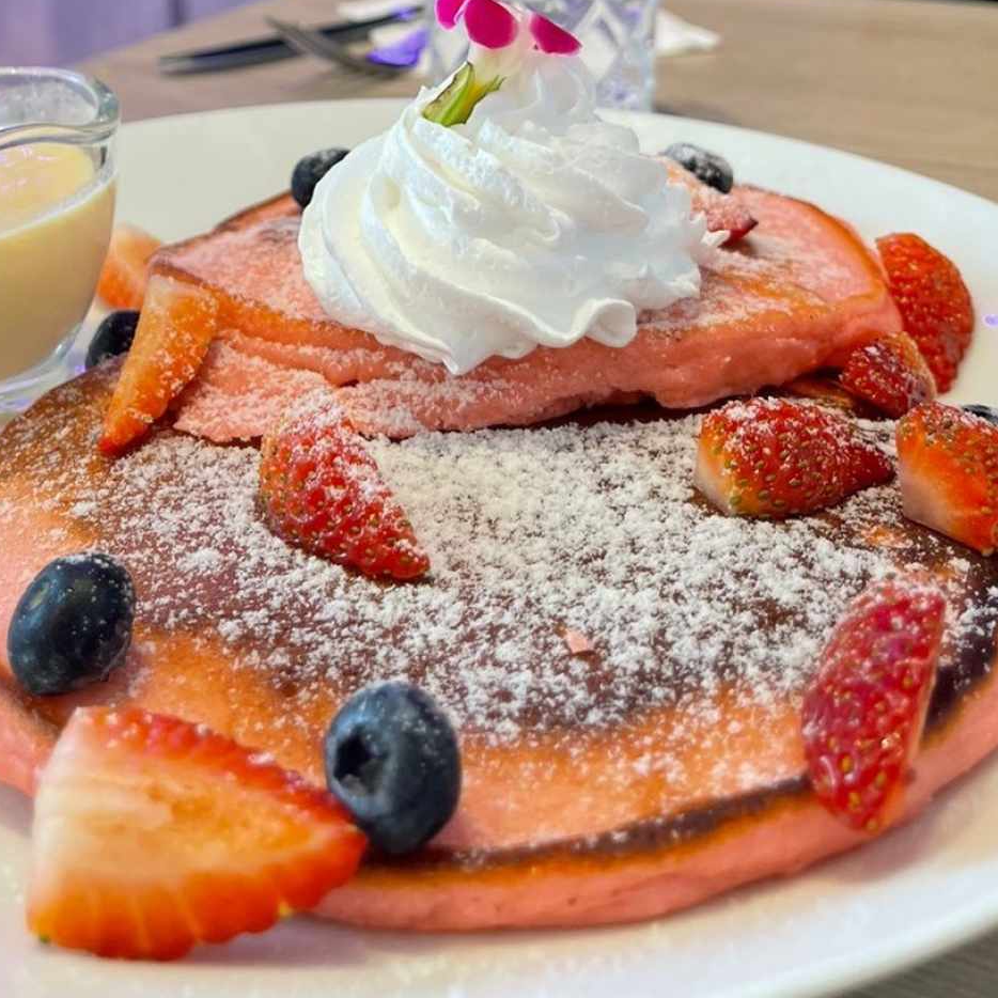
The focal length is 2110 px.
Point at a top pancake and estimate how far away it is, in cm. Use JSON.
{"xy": [405, 395], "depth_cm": 30.7}
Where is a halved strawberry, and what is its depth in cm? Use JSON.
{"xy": [174, 837], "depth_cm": 22.7}
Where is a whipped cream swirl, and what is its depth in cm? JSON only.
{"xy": [502, 224], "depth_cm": 31.0}
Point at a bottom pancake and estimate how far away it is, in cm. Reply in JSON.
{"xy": [505, 636], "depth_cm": 26.1}
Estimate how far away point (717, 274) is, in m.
0.33
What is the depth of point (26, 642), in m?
0.25
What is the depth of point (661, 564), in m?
0.27
